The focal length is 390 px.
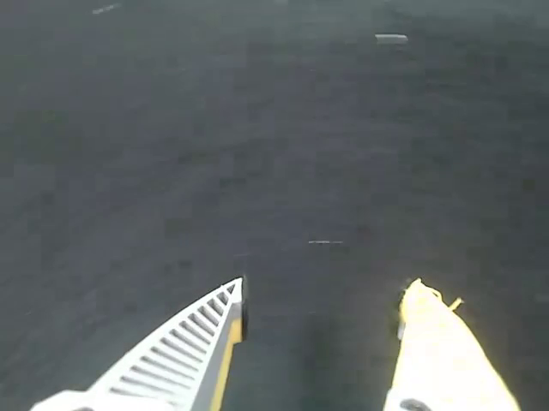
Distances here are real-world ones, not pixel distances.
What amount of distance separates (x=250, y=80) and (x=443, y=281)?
0.468 ft

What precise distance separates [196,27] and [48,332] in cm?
18.4

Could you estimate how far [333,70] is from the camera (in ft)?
0.709

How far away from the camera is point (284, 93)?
0.700 ft

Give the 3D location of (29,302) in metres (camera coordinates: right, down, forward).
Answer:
(-0.110, 0.046, 0.182)

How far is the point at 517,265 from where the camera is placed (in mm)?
169

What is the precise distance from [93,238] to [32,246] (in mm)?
31

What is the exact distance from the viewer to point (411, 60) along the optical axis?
0.214m

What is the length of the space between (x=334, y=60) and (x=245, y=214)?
10.3 cm

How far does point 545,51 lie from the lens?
0.206m

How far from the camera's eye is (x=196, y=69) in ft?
0.738

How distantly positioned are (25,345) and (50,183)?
0.264 ft

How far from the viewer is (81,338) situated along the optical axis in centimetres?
17.4

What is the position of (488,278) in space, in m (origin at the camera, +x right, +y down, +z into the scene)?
(0.095, 0.032, 0.168)

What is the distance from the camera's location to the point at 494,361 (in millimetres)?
155

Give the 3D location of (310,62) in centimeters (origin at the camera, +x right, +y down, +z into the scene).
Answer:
(2.5, -8.0, 22.0)

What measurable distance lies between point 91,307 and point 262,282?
0.079m

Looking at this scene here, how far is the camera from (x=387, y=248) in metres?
0.176
